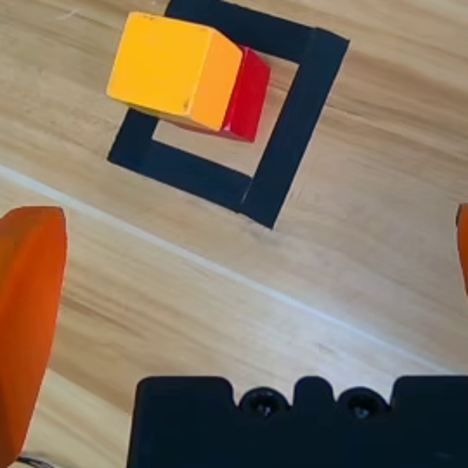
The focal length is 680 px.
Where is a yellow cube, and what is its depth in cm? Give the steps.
Position in the image: (175, 68)
Edges: (119, 52), (233, 86)
Size in the image = sqrt((233 - 119)**2 + (86 - 52)**2) = 119 px
Real size ~ 5.2 cm
Depth = focal length * real size / size in the image = 680 * 5.2 / 119 = 29.7 cm
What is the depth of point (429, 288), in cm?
31.7
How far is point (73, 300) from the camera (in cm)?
37.2
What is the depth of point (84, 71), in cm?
38.4
